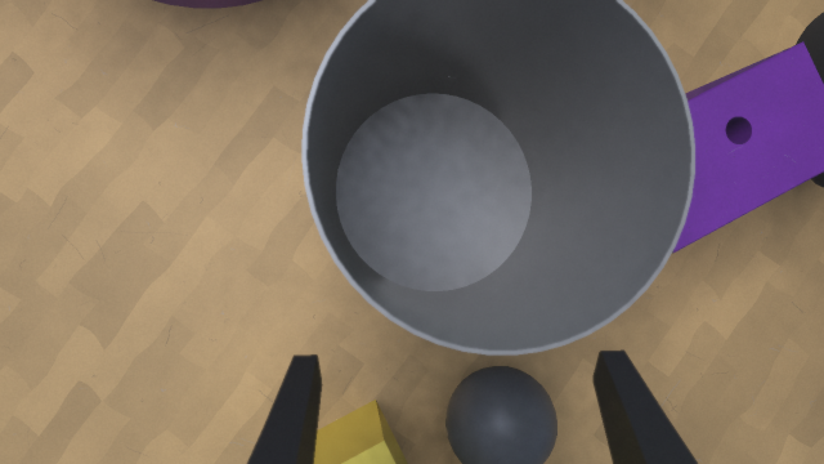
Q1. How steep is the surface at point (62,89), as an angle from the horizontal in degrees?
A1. Approximately 0 deg

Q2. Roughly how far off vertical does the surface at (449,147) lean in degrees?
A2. Approximately 90 deg

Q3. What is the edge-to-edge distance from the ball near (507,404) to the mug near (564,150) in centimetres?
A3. Approximately 2.8 cm

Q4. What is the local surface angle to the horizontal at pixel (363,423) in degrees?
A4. Approximately 90 deg

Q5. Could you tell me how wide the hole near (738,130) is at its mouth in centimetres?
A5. Approximately 0.9 cm

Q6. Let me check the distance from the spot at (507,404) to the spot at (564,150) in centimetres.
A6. Approximately 9.4 cm

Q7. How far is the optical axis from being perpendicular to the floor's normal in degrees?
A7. Approximately 83 deg

